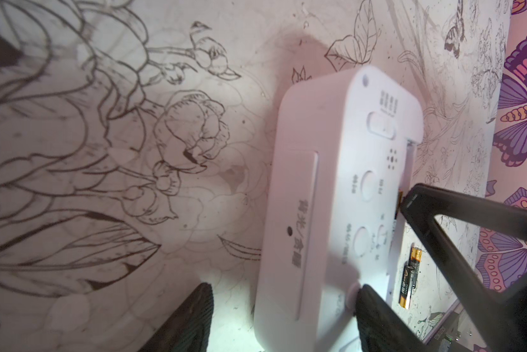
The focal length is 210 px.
Operator: End effector frame, image vertical: up or down toward the alarm?
Robot: Up.
Operator: What distance is the alarm from the camera at, in mm?
Robot: 78 mm.
Operator: how far sideways is the alarm from the tool tip
(in mm)
Robot: Right: 19 mm.
